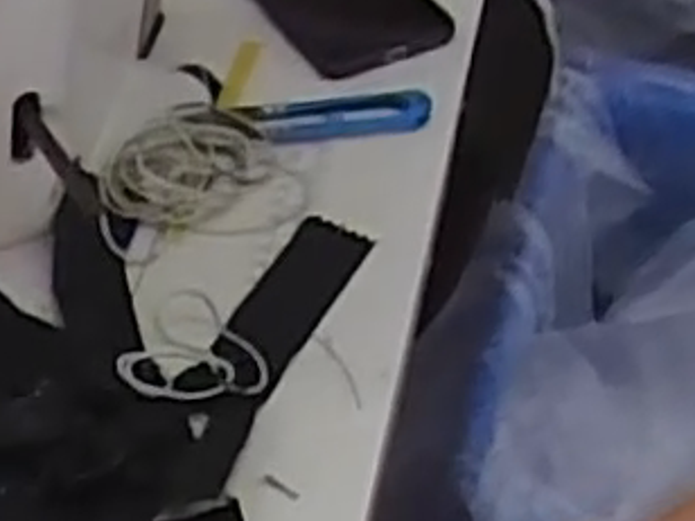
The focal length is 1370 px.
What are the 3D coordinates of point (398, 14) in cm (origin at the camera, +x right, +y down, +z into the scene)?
(2.5, -12.4, 69.7)

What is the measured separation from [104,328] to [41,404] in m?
0.065

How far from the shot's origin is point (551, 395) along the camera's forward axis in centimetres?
73.0

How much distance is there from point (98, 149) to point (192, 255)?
74mm

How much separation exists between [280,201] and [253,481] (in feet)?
0.510

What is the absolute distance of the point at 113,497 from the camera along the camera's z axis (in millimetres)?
479

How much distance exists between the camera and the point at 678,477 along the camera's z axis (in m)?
0.716

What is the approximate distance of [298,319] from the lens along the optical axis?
22.27 inches

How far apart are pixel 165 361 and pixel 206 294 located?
0.047 m

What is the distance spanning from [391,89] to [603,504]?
0.234 metres

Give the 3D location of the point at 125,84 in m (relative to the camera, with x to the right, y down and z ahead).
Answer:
(-0.106, -0.084, 0.651)

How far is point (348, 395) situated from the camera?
21.30 inches

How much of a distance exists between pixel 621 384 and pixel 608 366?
0.023 meters

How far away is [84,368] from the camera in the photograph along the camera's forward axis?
0.516 m

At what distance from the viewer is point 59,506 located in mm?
466

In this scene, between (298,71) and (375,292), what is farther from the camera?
(298,71)

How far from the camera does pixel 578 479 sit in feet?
2.308

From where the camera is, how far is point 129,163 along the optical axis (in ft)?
2.013

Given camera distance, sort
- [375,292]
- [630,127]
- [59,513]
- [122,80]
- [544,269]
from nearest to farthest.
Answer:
[59,513]
[375,292]
[122,80]
[544,269]
[630,127]

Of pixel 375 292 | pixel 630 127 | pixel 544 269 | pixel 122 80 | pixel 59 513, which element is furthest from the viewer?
pixel 630 127

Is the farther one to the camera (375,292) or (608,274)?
(608,274)

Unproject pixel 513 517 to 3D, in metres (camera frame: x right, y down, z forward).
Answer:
(0.082, 0.129, 0.694)

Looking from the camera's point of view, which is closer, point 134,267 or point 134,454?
point 134,454
